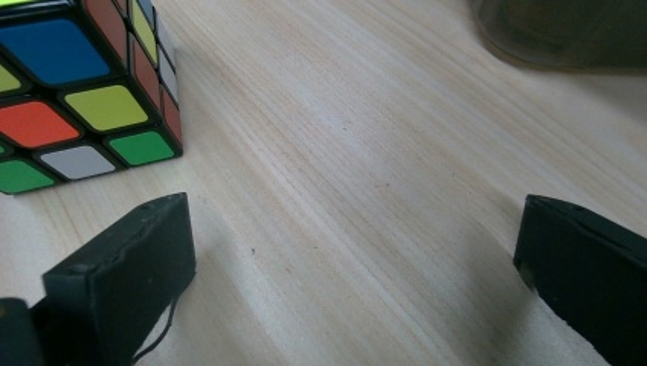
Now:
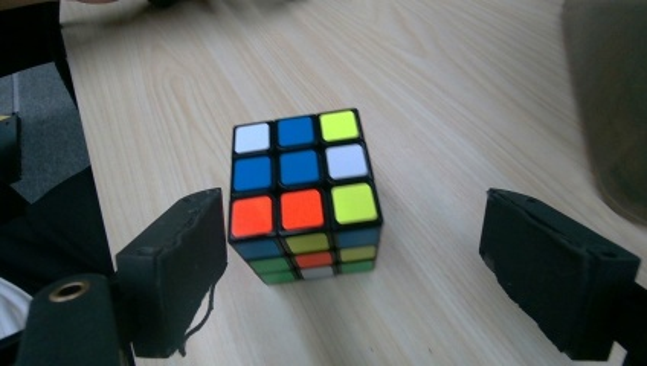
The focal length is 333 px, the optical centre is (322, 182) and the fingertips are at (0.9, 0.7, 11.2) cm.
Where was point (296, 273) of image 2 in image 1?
[42, 166]
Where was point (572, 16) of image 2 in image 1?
out of view
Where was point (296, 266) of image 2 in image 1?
[19, 146]
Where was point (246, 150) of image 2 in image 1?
out of view
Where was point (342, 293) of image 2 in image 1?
[132, 193]
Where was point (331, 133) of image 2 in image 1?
out of view
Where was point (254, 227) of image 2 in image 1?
out of view
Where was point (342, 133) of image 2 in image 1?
out of view
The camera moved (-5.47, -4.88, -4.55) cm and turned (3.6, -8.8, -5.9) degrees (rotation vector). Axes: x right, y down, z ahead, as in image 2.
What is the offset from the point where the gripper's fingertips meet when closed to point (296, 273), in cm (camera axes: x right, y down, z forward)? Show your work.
Match in image 1: (42, 166)
Lens distortion: small
With the camera's turn undone = (42, 166) rotated by (-3.6, 8.8, 5.9) degrees = (122, 164)
Parallax in x = 122 - 296 = -174 px
Pixels from centre = 122 - 322 = -200 px
Depth = (focal length * move right - pixels from centre * move ahead) / parallax = (333 * (-5.47) - (-200) * (-4.55)) / (-174) = (-1821.51 - 910) / (-174) = -2731.51 / (-174) = 15.7 cm
Right of the camera = (x - centre x) * depth / focal length = (296 - 322) * 15.7 / 333 = -1.2 cm
Down from the camera = (y - centre y) * depth / focal length = (273 - 182) * 15.7 / 333 = 4.3 cm
From the fingertips = (right, down, depth) - fingertips = (-1.2, 4.3, 15.7) - (0.9, 0.7, 11.2) = (-2.1, 3.6, 4.5) cm
Between the fingers? no
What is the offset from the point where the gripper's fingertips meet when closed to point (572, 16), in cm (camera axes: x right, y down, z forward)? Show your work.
Match in image 1: out of view, so can't triangulate
Depth by eye ≈ 24.9 cm
Right of the camera ≈ 18.9 cm
Down from the camera ≈ -12.6 cm
From the fingertips = (right, down, depth) - fingertips = (18.9, -12.6, 24.9) - (0.9, 0.7, 11.2) = (18.0, -13.3, 13.7) cm
Between the fingers? no
